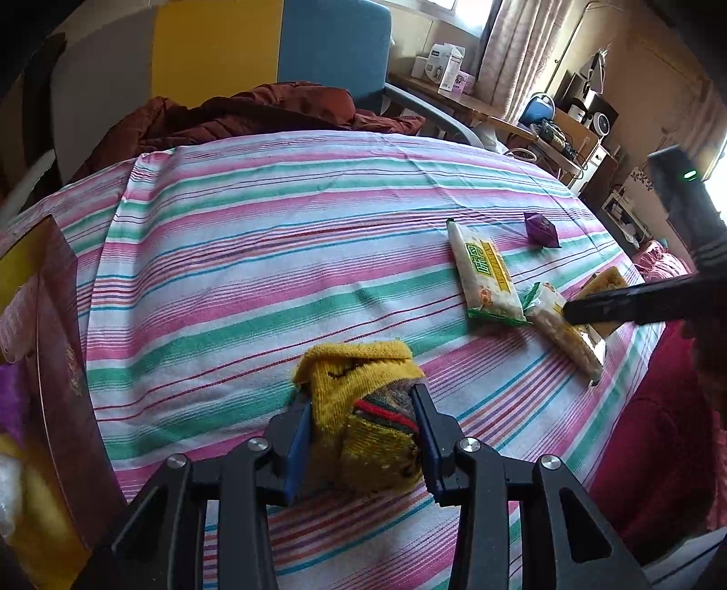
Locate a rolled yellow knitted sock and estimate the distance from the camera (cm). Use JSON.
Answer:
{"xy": [364, 422], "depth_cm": 9.2}

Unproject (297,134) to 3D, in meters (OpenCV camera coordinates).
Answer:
(-0.086, -0.248, 0.310)

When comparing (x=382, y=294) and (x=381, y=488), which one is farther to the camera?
(x=382, y=294)

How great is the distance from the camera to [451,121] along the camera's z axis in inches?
22.97

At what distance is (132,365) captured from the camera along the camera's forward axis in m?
0.12

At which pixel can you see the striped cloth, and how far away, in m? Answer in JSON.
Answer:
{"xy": [273, 227], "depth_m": 0.199}

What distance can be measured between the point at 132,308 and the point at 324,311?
136 millimetres

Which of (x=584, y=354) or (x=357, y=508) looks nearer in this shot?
(x=357, y=508)

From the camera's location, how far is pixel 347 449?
0.299ft

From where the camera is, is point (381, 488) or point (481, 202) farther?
point (481, 202)

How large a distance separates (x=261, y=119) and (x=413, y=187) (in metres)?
0.29

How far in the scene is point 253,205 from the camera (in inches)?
8.30

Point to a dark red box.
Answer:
[59, 341]

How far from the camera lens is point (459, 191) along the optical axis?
310mm

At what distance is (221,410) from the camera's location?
0.12 metres

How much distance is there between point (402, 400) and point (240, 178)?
9.87 inches

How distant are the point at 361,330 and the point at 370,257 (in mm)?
66

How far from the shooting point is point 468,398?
0.16m

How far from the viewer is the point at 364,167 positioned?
0.931 ft

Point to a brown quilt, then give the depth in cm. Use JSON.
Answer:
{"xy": [255, 114], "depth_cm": 33.9}

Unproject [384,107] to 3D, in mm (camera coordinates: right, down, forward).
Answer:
(80, -745, 781)
